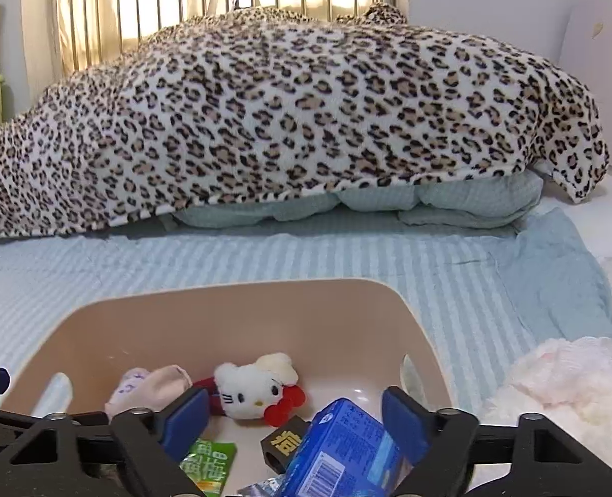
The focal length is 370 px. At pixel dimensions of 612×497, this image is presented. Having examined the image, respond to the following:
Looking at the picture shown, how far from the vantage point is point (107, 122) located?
599 mm

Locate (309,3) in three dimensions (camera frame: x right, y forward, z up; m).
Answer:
(0.022, 1.592, 1.216)

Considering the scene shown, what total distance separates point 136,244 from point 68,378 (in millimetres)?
383

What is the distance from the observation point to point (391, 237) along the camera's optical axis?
0.612 metres

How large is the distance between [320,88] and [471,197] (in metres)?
0.302

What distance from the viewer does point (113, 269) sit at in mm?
567

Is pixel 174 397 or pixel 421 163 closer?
pixel 174 397

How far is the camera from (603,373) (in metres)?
0.191

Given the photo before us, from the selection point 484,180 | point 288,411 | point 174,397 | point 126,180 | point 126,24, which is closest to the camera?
point 174,397

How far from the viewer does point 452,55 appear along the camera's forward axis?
20.72 inches

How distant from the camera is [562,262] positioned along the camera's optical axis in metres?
0.492

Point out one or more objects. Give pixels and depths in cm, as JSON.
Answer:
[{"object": "fluffy white plush", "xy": [593, 405], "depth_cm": 17.7}, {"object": "white cat plush", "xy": [255, 392], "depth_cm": 30.1}, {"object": "green snack packet", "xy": [206, 468], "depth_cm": 25.8}, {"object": "leopard-print blanket", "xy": [282, 117], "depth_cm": 56.3}, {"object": "blue box", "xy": [344, 452], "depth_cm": 22.5}, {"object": "black box", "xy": [284, 444], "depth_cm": 26.0}]

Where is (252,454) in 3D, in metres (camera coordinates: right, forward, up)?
(-0.046, 0.285, -0.173)

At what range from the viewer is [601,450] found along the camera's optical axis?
133 mm

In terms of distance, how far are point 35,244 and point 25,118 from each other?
33.6 centimetres

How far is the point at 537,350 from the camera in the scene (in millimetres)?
296

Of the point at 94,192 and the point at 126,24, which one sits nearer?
the point at 94,192

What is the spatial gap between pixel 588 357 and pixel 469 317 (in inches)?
8.89
